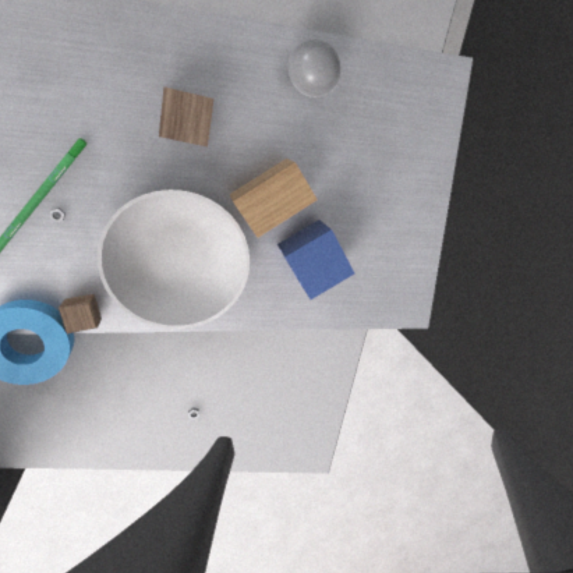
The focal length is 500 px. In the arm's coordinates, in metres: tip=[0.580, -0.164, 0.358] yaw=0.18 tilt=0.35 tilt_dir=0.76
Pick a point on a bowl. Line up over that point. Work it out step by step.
Bowl: at (173, 260)
Going straight down, the gripper lands at: (248, 224)
Error right in the picture ≈ -0.067 m
Error up in the picture ≈ -0.024 m
Picture right, in the arm's axes = (cos(yaw), sin(yaw)) = (cos(0.18), sin(0.18)) = (0.984, 0.179)
Picture up, in the arm's axes = (-sin(yaw), cos(yaw)) = (-0.179, 0.984)
Move = error right × picture right + error up × picture up = -0.067 × (0.984, 0.179) + (-0.024) × (-0.179, 0.984) = (-0.062, -0.036) m
New position = tip + move = (0.580, -0.164) + (-0.062, -0.036) = (0.518, -0.200) m
Distance to move = √((-0.062)² + (-0.036)²) = 0.072 m
Lined up to begin with (within 0.02 m)? 0.072 ≥ 0.02, so no
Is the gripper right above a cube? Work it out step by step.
Cube: at (315, 258)
Going straight down, the gripper lands at: (248, 224)
Error right in the picture ≈ 0.049 m
Error up in the picture ≈ -0.024 m
Picture right, in the arm's axes = (cos(yaw), sin(yaw)) = (cos(0.18), sin(0.18)) = (0.984, 0.179)
Picture up, in the arm's axes = (-sin(yaw), cos(yaw)) = (-0.179, 0.984)
Move = error right × picture right + error up × picture up = 0.049 × (0.984, 0.179) + (-0.024) × (-0.179, 0.984) = (0.053, -0.015) m
New position = tip + move = (0.580, -0.164) + (0.053, -0.015) = (0.633, -0.179) m
Distance to move = √(0.053² + (-0.015)²) = 0.055 m
Lined up (within 0.02 m)? 0.055 ≥ 0.02, so no
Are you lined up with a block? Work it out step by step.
Block: at (273, 197)
Going straight down, the gripper lands at: (248, 224)
Error right in the picture ≈ 0.020 m
Error up in the picture ≈ 0.029 m
Picture right, in the arm's axes = (cos(yaw), sin(yaw)) = (cos(0.18), sin(0.18)) = (0.984, 0.179)
Picture up, in the arm's axes = (-sin(yaw), cos(yaw)) = (-0.179, 0.984)
Move = error right × picture right + error up × picture up = 0.020 × (0.984, 0.179) + 0.029 × (-0.179, 0.984) = (0.014, 0.032) m
New position = tip + move = (0.580, -0.164) + (0.014, 0.032) = (0.594, -0.132) m
Distance to move = √(0.014² + 0.032²) = 0.035 m
Lined up (within 0.02 m)? 0.035 ≥ 0.02, so no
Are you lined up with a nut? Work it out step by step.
Nut: at (60, 212)
Going straight down, the gripper lands at: (248, 224)
Error right in the picture ≈ -0.145 m
Error up in the picture ≈ 0.024 m
Picture right, in the arm's axes = (cos(yaw), sin(yaw)) = (cos(0.18), sin(0.18)) = (0.984, 0.179)
Picture up, in the arm's axes = (-sin(yaw), cos(yaw)) = (-0.179, 0.984)
Move = error right × picture right + error up × picture up = -0.145 × (0.984, 0.179) + 0.024 × (-0.179, 0.984) = (-0.147, -0.002) m
New position = tip + move = (0.580, -0.164) + (-0.147, -0.002) = (0.433, -0.166) m
Distance to move = √((-0.147)² + (-0.002)²) = 0.147 m
Lined up (within 0.02 m)? 0.147 ≥ 0.02, so no
